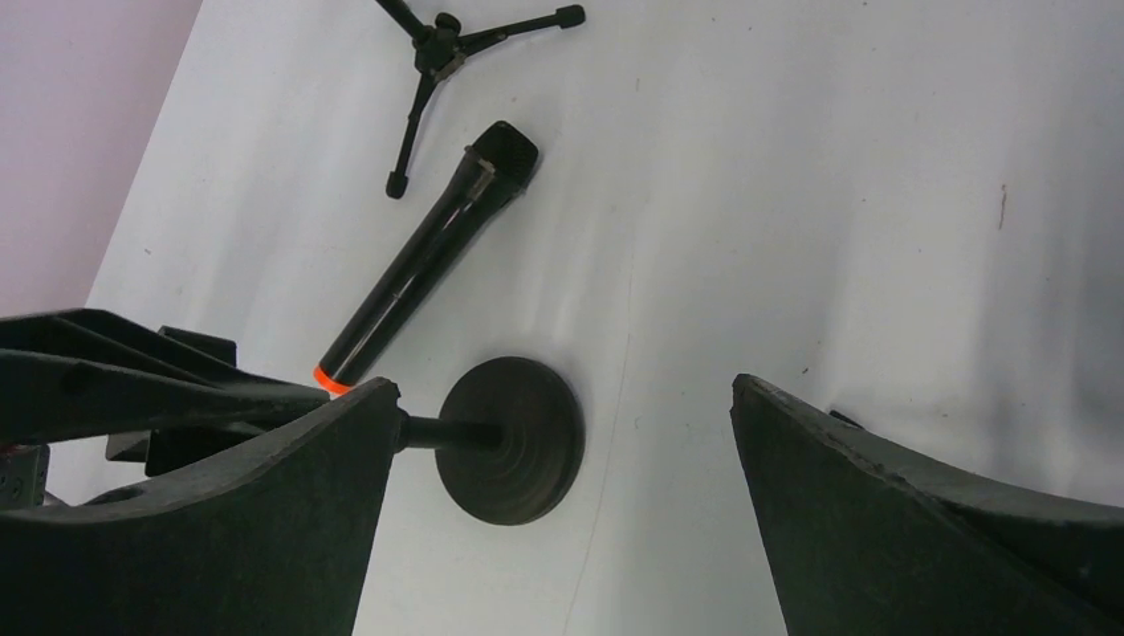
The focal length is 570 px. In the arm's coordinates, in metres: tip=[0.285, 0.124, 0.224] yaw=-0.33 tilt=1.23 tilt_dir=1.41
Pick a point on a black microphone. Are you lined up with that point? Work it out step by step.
Black microphone: pixel (493, 172)
Spot straight below the gripper: (720, 449)
Gap right in the picture ~ -0.132 m
Gap up in the picture ~ 0.189 m
Picture right, in the arm's axes = (cos(yaw), sin(yaw)) = (cos(-0.33), sin(-0.33)) = (0.946, -0.324)
Picture up, in the arm's axes = (-sin(yaw), cos(yaw)) = (0.324, 0.946)
Move = gap right * picture right + gap up * picture up = -0.132 * (0.946, -0.324) + 0.189 * (0.324, 0.946) = (-0.064, 0.222) m
Target = tip + move = (0.285, 0.124) + (-0.064, 0.222) = (0.221, 0.346) m
Length of the move = sqrt((-0.064)**2 + 0.222**2) = 0.231 m
Lined up (within 0.02 m)? 0.231 >= 0.02, so no
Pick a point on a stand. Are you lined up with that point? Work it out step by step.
Stand: pixel (443, 47)
Spot straight below the gripper: (720, 449)
Gap right in the picture ~ -0.186 m
Gap up in the picture ~ 0.320 m
Picture right, in the arm's axes = (cos(yaw), sin(yaw)) = (cos(-0.33), sin(-0.33)) = (0.946, -0.324)
Picture up, in the arm's axes = (-sin(yaw), cos(yaw)) = (0.324, 0.946)
Move = gap right * picture right + gap up * picture up = -0.186 * (0.946, -0.324) + 0.320 * (0.324, 0.946) = (-0.072, 0.363) m
Target = tip + move = (0.285, 0.124) + (-0.072, 0.363) = (0.213, 0.487) m
Length of the move = sqrt((-0.072)**2 + 0.363**2) = 0.370 m
Lined up (within 0.02 m)? 0.370 >= 0.02, so no
